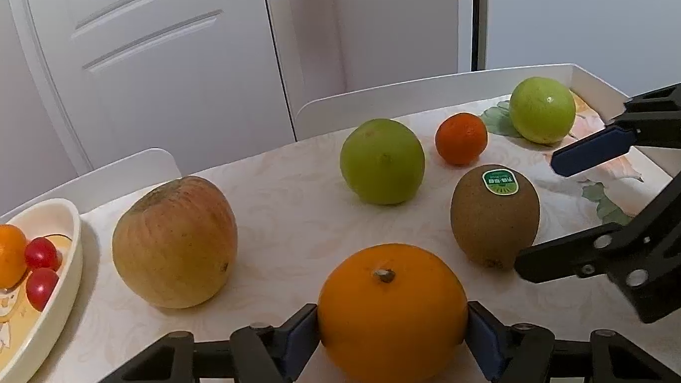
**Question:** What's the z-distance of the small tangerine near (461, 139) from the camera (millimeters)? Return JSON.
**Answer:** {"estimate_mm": 250}

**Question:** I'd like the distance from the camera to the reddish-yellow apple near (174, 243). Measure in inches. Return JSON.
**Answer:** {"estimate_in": 6.0}

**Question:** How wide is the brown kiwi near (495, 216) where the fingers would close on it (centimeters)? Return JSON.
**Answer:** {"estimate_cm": 4.8}

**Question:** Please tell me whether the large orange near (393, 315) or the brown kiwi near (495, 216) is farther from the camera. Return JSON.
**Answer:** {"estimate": "brown kiwi"}

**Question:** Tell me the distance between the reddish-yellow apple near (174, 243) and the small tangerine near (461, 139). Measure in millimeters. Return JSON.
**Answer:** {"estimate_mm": 191}

